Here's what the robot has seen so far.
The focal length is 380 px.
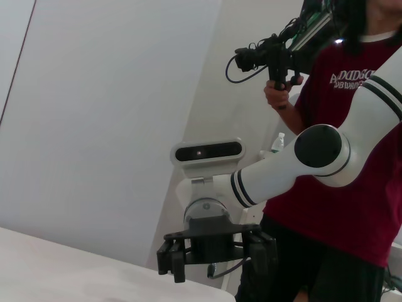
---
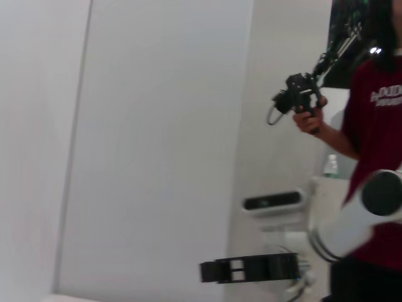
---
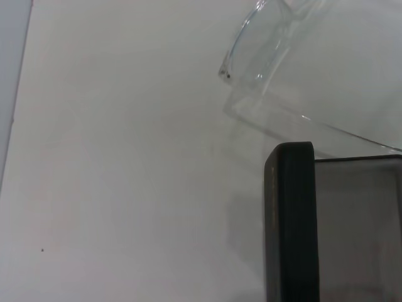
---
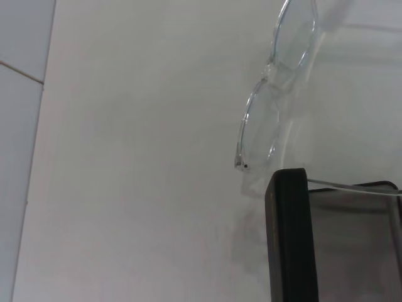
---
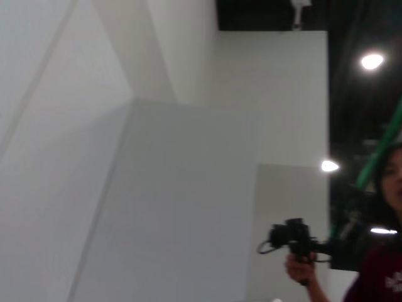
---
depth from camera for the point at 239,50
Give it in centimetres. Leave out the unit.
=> 242.3
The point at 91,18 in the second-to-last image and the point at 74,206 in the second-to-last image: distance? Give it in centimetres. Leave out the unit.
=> 22.5
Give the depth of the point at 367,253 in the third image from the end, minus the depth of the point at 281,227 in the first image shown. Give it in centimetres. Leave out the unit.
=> -82.1
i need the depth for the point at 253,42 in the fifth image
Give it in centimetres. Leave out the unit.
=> 245.7
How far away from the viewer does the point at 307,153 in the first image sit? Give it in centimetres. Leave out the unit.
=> 57.9
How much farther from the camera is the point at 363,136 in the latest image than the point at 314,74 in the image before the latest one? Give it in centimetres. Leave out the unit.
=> 450.3
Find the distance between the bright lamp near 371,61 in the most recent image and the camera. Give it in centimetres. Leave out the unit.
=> 347.8
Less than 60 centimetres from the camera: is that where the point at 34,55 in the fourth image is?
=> Yes.
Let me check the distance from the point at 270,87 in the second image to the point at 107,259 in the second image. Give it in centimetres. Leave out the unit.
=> 116.1
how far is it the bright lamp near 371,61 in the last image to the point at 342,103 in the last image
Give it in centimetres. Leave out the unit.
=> 88.6
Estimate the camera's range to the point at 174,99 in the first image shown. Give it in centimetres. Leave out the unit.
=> 88.2
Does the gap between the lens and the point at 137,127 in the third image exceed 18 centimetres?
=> Yes.
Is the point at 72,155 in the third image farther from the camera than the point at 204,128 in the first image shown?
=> No.
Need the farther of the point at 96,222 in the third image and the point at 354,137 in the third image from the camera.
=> point at 96,222 in the third image
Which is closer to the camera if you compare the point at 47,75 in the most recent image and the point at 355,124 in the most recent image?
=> point at 47,75 in the most recent image
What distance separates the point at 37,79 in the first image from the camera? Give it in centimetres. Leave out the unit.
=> 83.7
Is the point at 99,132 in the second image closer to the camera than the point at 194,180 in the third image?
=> No.
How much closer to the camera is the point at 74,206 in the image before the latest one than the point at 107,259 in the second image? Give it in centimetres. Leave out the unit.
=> 52.4
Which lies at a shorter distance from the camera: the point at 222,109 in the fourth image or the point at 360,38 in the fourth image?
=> point at 360,38 in the fourth image
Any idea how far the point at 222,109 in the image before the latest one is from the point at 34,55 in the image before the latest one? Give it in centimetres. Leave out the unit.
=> 25.6
